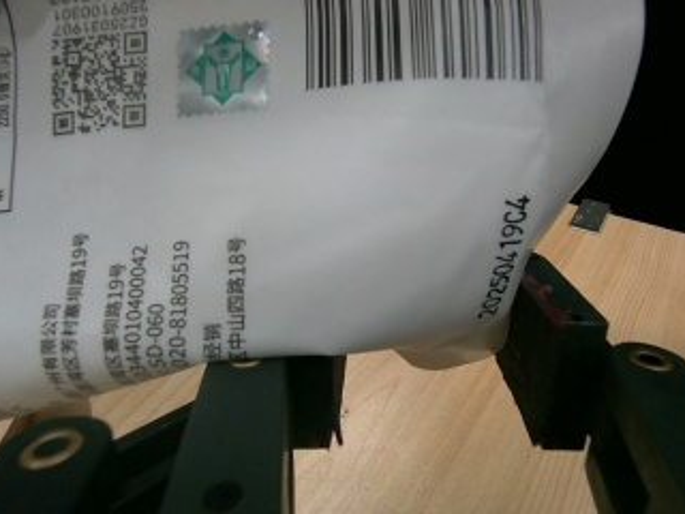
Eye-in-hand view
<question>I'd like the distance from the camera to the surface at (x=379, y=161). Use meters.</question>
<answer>I'd estimate 0.063 meters.</answer>
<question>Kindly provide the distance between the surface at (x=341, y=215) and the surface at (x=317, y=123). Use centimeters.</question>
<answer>I get 1.3 centimeters.</answer>
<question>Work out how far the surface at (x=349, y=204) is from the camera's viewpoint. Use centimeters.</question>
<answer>I'd say 6.2 centimeters.</answer>
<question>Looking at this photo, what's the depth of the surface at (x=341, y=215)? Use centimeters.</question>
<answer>6.3 centimeters or so.</answer>
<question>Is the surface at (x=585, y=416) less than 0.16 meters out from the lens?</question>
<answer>yes</answer>
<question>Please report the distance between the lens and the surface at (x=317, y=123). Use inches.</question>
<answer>Depth: 2.5 inches.</answer>
